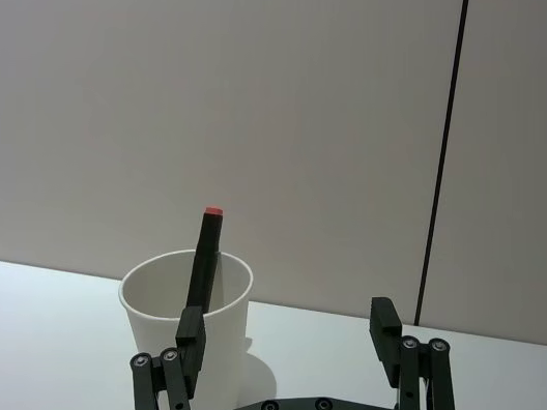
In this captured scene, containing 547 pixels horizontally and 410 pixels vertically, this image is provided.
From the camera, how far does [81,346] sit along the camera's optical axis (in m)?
0.40

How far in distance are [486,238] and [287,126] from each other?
0.689ft

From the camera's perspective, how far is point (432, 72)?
1.065 feet

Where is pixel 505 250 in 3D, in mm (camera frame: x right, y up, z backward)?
(213, -42, -372)

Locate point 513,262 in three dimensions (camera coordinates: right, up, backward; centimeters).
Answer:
(22.3, -5.3, -37.5)

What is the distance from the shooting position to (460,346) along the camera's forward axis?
0.39 metres

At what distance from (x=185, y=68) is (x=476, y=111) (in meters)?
0.26

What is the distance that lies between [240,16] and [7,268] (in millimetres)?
416

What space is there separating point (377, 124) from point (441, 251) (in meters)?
0.14

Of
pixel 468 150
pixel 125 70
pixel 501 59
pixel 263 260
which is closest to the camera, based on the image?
pixel 501 59

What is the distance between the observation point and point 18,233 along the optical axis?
511mm

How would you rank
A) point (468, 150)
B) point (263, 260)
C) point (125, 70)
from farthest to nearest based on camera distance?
point (263, 260) > point (125, 70) > point (468, 150)

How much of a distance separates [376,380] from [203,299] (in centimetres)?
17.8

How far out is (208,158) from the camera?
408 mm

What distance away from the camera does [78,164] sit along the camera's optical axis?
1.469 ft

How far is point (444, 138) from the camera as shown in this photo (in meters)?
0.34

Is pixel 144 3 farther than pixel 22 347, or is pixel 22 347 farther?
pixel 22 347

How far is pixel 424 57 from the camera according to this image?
32.1 centimetres

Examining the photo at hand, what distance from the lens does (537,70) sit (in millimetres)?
305

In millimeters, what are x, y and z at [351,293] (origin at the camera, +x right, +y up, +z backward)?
(83, -93, -433)

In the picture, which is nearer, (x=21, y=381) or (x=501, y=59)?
(x=501, y=59)

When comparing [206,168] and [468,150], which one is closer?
[468,150]

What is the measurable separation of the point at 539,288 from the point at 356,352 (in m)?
0.18
